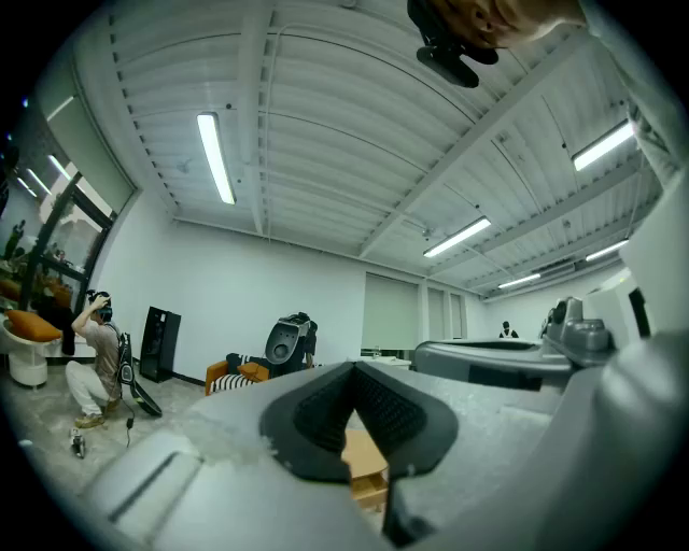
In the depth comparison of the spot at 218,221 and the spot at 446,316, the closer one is the spot at 218,221.
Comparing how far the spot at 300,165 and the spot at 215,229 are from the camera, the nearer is the spot at 300,165.
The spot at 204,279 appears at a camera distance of 2.1 m.
